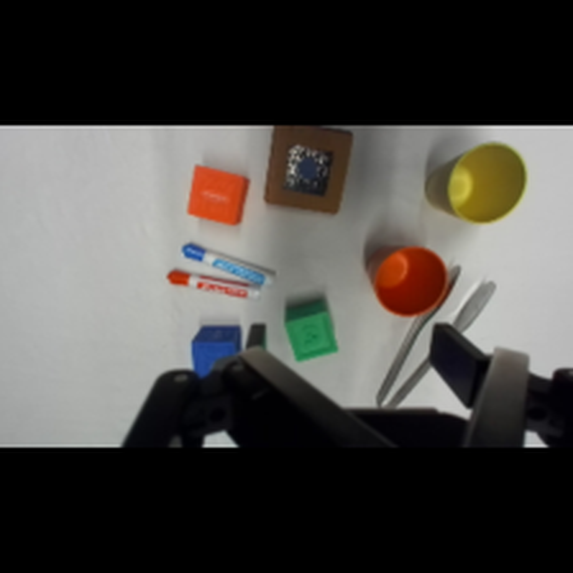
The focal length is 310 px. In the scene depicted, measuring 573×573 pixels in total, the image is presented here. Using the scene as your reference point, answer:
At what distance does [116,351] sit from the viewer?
1.501 ft

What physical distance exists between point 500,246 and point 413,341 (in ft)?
0.566

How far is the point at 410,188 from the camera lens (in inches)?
15.66

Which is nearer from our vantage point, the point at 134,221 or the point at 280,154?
the point at 280,154

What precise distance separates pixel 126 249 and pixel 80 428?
1.002ft

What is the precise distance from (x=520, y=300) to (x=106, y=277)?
0.581m

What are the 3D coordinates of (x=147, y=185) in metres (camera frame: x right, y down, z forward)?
(-0.180, -0.135, 0.397)

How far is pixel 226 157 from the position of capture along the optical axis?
1.274 feet

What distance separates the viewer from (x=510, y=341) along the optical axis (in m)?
0.451

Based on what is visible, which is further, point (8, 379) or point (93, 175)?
point (8, 379)

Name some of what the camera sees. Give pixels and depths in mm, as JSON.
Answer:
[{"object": "green cube", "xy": [308, 328], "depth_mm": 398}, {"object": "orange cup", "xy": [410, 280], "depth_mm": 409}, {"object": "block", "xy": [308, 170], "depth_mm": 359}, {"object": "orange cube", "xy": [218, 195], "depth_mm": 352}, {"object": "blue cube", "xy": [216, 349], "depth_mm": 398}, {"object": "yellow cup", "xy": [479, 182], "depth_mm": 382}]

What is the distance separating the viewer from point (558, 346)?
0.454 metres

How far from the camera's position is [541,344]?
1.484 ft

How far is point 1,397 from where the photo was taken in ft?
1.562

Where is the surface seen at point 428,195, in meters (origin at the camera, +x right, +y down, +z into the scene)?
(0.178, -0.120, 0.392)

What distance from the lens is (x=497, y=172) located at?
0.350 metres

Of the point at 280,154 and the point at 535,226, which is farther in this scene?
the point at 535,226

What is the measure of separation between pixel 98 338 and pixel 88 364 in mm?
47
